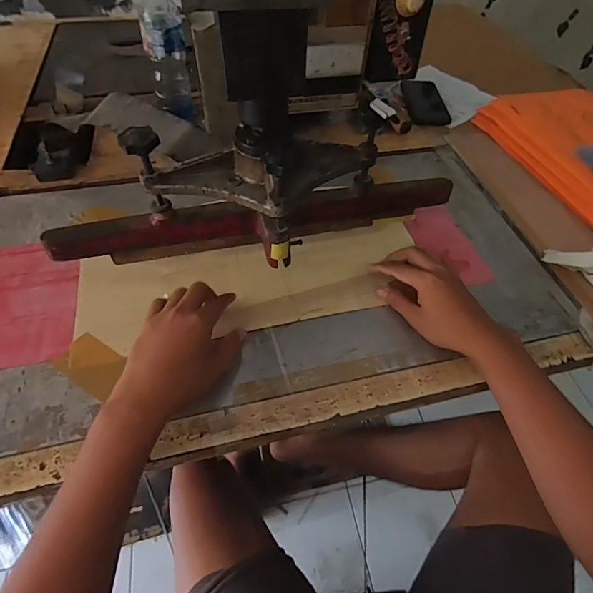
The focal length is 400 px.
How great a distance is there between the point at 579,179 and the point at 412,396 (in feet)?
1.580

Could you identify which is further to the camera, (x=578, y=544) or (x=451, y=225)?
(x=451, y=225)

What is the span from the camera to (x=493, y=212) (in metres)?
0.617

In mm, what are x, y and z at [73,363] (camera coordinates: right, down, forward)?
(-243, 71, 448)

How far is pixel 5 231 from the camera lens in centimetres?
56.7

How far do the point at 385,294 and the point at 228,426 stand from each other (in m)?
0.239

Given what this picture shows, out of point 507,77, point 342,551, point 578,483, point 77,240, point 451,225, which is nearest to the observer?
point 578,483

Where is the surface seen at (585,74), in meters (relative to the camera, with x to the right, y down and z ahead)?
(1.585, -1.220, 2.062)

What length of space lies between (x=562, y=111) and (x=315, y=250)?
0.603m

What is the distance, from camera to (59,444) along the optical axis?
15.75 inches

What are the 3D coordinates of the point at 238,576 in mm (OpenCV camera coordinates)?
(-72, 350, 526)

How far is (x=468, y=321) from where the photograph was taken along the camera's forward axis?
0.434m

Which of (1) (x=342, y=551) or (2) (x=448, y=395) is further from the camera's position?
(1) (x=342, y=551)

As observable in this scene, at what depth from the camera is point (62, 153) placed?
64.4 centimetres

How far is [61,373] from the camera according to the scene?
44.0 cm

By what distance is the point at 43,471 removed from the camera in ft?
1.272

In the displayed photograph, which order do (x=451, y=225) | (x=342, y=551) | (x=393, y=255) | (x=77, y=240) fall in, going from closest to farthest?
(x=77, y=240)
(x=393, y=255)
(x=451, y=225)
(x=342, y=551)

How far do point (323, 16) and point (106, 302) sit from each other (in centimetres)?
48.7

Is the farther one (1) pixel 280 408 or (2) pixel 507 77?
(2) pixel 507 77

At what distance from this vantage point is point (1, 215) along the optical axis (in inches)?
23.16

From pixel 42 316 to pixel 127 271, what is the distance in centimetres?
10.6

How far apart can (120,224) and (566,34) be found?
7.817ft

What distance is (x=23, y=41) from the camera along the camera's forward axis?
3.112ft
